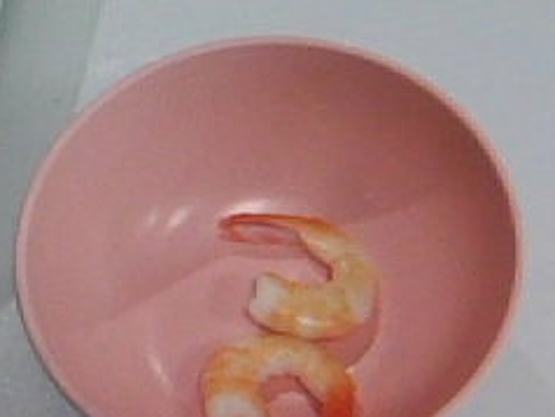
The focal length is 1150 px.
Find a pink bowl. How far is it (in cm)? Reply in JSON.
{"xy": [257, 124], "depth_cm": 35.0}
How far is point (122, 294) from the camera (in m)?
0.343
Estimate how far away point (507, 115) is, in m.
0.397
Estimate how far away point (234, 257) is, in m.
0.359
